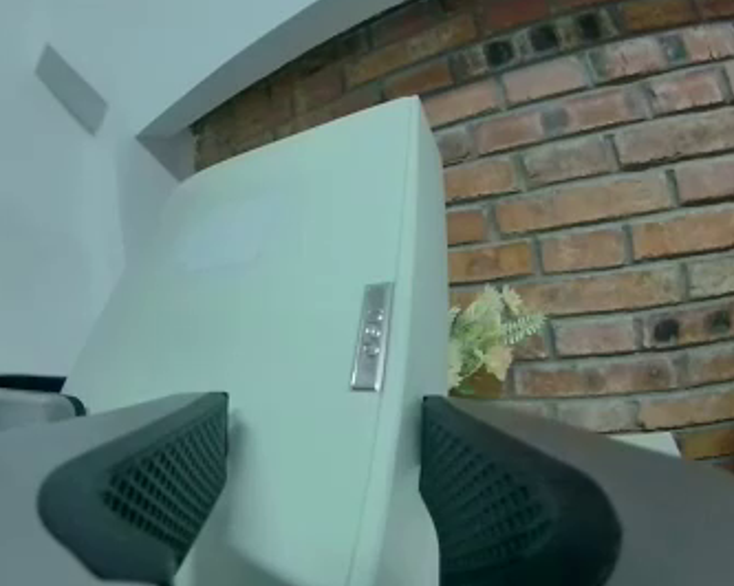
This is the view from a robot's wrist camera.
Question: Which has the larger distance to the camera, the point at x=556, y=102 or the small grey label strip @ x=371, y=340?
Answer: the point at x=556, y=102

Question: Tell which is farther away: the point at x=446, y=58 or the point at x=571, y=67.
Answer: the point at x=446, y=58

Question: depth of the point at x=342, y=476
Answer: ~9.0 centimeters

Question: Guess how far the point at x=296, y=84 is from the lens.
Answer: ~54.9 centimeters

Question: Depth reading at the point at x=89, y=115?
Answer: ~56.8 centimeters

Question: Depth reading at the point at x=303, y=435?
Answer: ~10.1 centimeters

